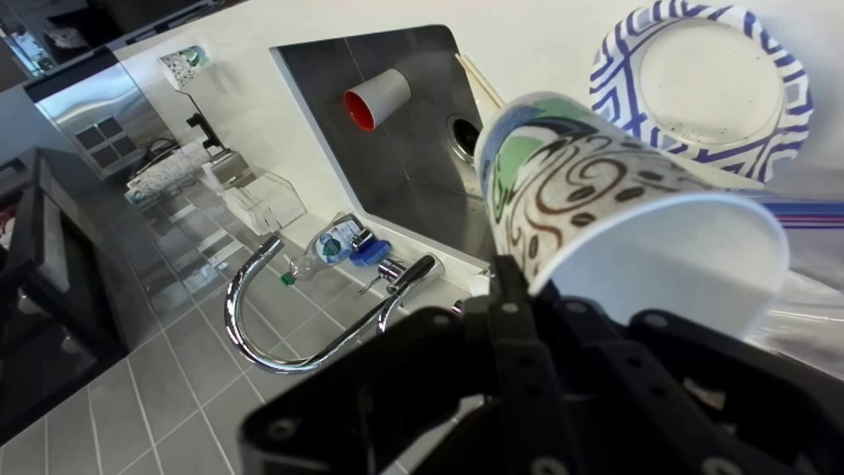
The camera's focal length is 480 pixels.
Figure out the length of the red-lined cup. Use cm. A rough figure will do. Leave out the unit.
13
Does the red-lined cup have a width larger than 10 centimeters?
No.
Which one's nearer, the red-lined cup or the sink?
red-lined cup
